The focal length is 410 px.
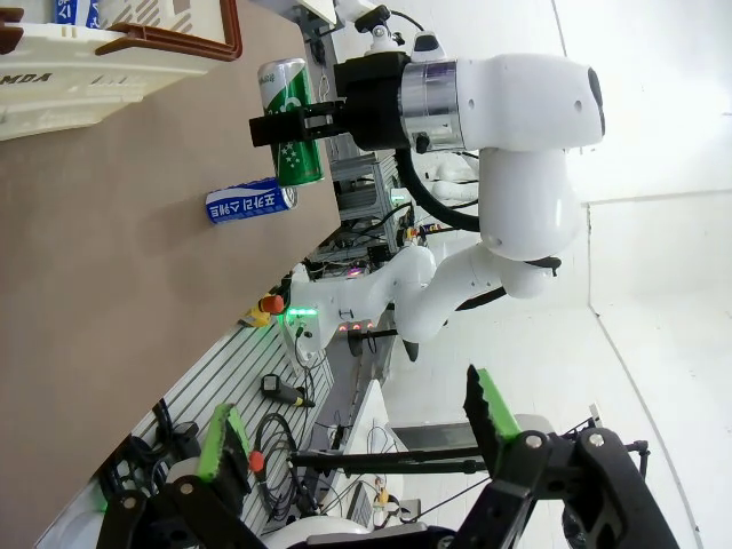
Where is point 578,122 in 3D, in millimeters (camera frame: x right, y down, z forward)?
(176, -132, 297)

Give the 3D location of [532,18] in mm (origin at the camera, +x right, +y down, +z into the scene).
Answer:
(1591, -2520, 3198)

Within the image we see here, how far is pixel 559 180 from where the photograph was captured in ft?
1.192

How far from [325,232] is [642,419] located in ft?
9.041

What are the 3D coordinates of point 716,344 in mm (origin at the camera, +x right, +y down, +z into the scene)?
(3099, 559, 2702)

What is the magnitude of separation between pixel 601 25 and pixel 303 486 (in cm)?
430.3

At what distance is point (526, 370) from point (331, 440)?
285.1 centimetres

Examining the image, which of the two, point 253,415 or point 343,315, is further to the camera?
point 343,315

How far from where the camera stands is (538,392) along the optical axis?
10.428 ft

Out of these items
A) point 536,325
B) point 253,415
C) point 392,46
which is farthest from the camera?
point 536,325

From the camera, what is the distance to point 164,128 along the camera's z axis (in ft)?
1.614

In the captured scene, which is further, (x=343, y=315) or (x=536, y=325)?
(x=536, y=325)

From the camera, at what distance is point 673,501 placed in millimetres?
1712

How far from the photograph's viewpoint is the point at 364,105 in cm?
35.3

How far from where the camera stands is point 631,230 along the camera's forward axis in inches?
143.61

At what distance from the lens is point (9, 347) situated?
0.262 m

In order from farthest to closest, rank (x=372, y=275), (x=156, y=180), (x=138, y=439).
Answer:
(x=372, y=275) > (x=138, y=439) > (x=156, y=180)

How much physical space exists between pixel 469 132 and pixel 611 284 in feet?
14.474

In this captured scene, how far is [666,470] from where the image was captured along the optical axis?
193.0 centimetres

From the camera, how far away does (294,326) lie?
105.6cm

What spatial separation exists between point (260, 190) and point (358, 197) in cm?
250.5

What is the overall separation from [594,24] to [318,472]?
423.5 cm
